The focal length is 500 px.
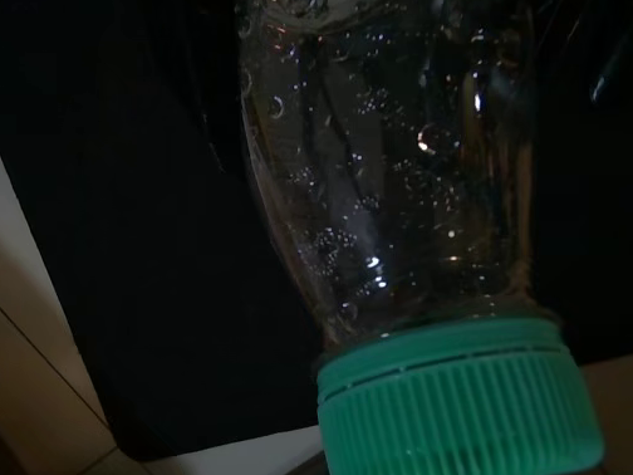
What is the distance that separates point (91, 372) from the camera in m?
0.801

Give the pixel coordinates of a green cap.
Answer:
(454, 410)

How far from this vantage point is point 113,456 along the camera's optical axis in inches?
32.73

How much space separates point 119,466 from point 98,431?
0.072 metres

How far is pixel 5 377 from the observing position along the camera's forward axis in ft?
2.687

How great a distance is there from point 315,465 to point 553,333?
776 millimetres

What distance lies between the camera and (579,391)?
6.6 centimetres

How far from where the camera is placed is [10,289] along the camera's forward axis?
0.788 metres

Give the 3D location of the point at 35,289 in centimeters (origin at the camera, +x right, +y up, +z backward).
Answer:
(-45.4, -8.4, -78.4)

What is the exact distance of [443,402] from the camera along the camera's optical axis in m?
0.069

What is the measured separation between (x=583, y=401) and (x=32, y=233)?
84.5cm

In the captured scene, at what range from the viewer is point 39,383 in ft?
2.677

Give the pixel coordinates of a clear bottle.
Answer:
[398, 160]

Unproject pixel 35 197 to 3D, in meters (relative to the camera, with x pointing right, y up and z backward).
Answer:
(-0.430, 0.061, -0.744)

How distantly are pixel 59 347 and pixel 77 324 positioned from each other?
0.187ft

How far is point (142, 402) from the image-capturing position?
0.803 metres
